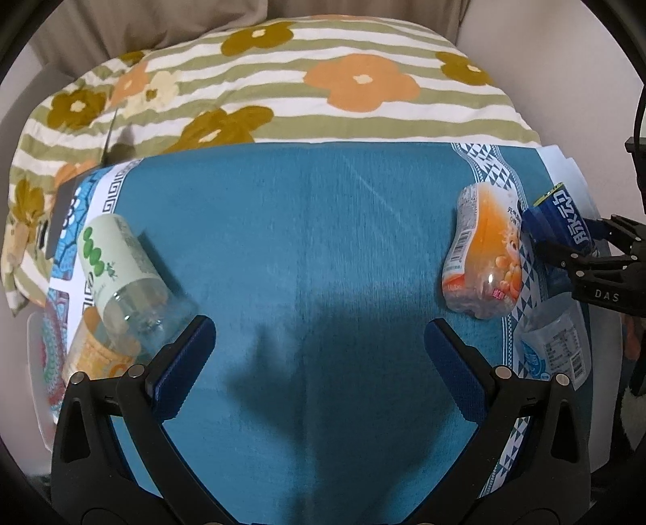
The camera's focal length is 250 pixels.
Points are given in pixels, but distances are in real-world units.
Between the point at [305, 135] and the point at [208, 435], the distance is 523 mm.
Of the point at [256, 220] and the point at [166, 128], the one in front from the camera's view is the point at [256, 220].
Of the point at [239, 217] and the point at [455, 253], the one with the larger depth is the point at [239, 217].
